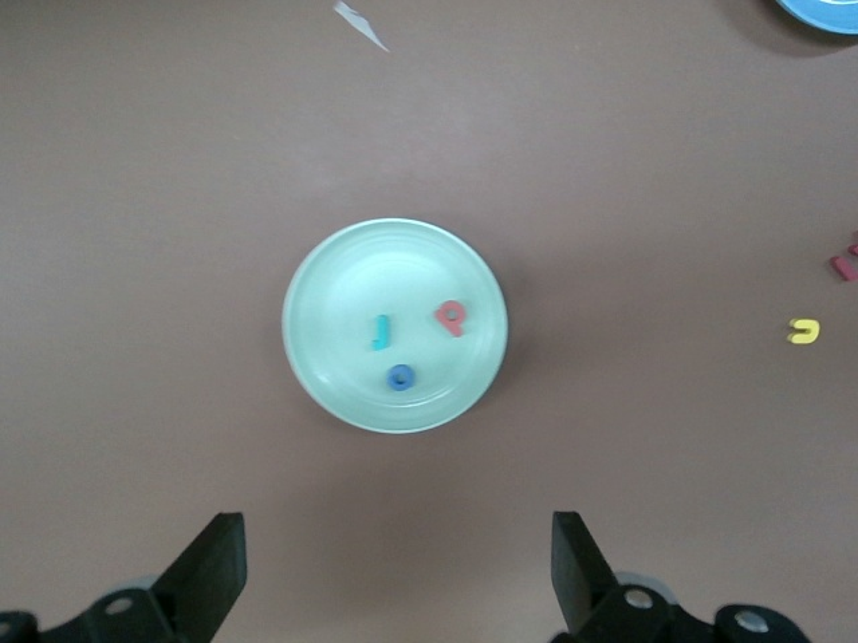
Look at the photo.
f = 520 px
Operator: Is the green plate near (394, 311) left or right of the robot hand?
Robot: With the gripper as reference, the green plate near (394, 311) sits to the left.
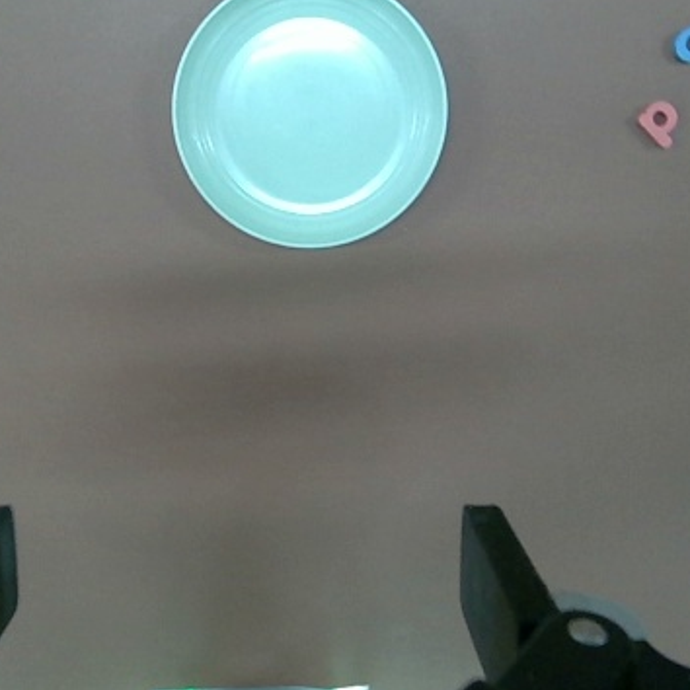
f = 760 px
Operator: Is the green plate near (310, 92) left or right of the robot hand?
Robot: With the gripper as reference, the green plate near (310, 92) sits to the right.
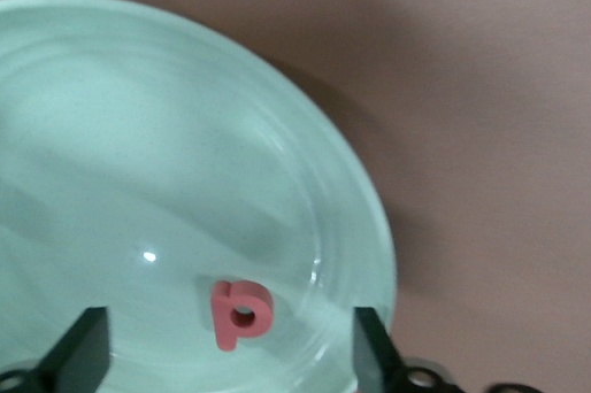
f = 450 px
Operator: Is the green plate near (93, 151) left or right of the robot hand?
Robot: With the gripper as reference, the green plate near (93, 151) sits to the left.
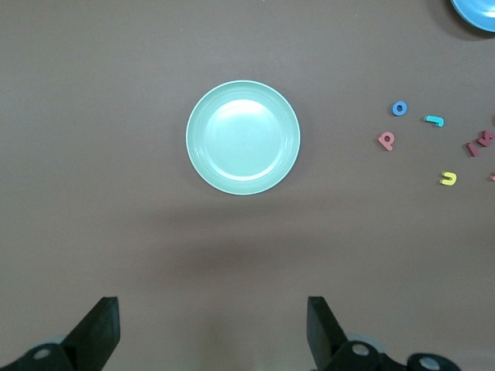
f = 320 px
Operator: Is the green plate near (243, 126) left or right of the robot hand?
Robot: With the gripper as reference, the green plate near (243, 126) sits to the right.
